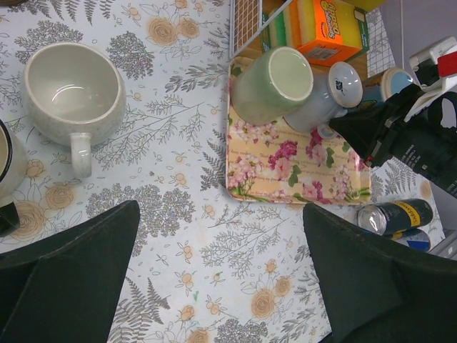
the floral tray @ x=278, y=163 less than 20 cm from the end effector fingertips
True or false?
false
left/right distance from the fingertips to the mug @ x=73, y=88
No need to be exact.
left by 17 cm
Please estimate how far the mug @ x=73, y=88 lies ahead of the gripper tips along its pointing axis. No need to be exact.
about 20 cm
